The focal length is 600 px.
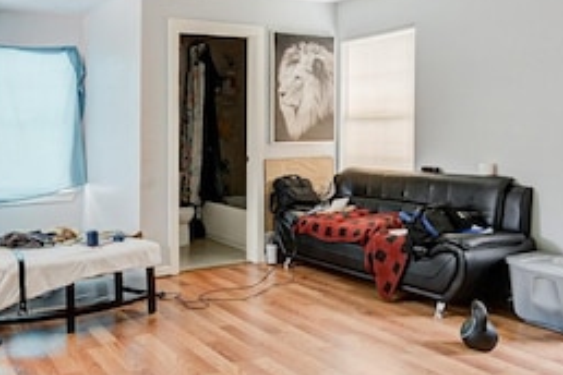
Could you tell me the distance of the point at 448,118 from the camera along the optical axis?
5.29 meters

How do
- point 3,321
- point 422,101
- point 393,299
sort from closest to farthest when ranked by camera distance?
point 3,321
point 393,299
point 422,101

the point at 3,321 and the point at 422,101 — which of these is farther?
the point at 422,101

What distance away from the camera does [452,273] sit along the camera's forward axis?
14.0ft

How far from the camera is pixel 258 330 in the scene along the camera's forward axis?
12.7ft

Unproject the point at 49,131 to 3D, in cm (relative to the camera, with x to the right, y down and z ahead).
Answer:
(-250, -60, 613)

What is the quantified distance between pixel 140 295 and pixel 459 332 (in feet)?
6.88

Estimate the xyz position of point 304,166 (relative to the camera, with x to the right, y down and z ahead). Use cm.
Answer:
(19, -21, 614)

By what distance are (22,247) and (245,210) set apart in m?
2.42

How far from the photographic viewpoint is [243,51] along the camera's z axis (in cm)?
691

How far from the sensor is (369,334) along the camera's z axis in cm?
389

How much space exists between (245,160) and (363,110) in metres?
1.31

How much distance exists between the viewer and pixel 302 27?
6073mm

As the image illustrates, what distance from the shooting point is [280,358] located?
134 inches

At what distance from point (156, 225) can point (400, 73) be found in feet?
8.65

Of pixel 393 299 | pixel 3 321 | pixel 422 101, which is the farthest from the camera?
pixel 422 101

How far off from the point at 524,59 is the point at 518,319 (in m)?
1.87

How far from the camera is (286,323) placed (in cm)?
405

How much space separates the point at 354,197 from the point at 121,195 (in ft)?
7.17

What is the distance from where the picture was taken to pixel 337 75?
636 centimetres

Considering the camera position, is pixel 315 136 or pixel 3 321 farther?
pixel 315 136

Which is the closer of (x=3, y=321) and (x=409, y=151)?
(x=3, y=321)

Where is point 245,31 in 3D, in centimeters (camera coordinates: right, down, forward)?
(-37, -147, 568)
